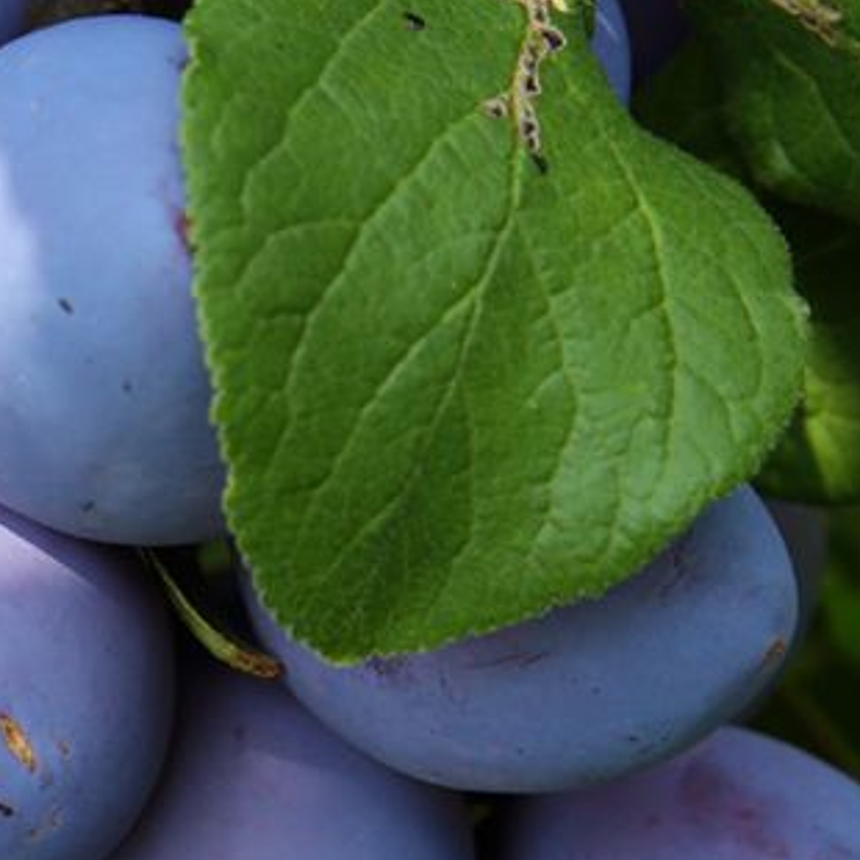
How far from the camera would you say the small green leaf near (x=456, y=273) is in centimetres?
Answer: 32.7
